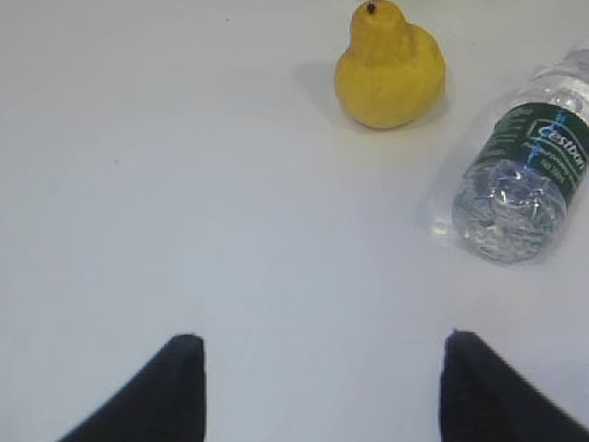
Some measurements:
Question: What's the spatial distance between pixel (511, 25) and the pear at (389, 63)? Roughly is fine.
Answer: 17 cm

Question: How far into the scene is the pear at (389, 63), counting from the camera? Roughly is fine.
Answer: 40 cm

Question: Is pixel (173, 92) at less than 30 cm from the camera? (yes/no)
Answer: no

